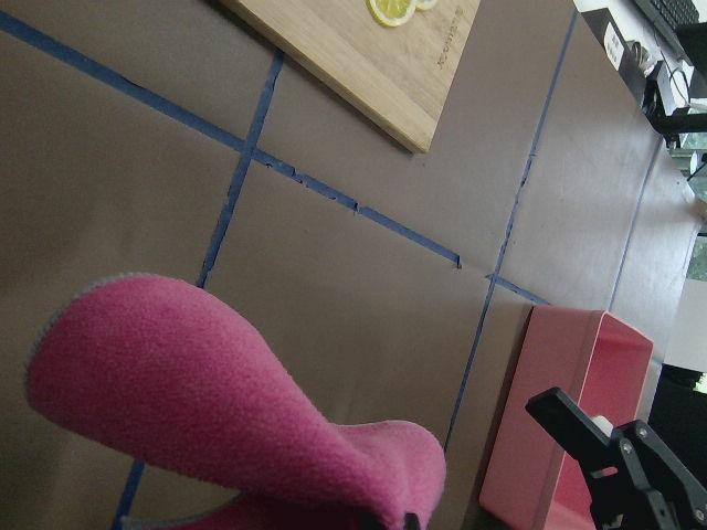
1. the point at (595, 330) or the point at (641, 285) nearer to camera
The point at (595, 330).
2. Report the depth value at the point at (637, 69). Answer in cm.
About 101.3 cm.
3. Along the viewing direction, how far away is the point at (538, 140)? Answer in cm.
About 70.2 cm.
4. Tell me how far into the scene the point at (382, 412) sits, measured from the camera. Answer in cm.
About 56.7 cm.
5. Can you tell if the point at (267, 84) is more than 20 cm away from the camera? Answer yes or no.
Yes.
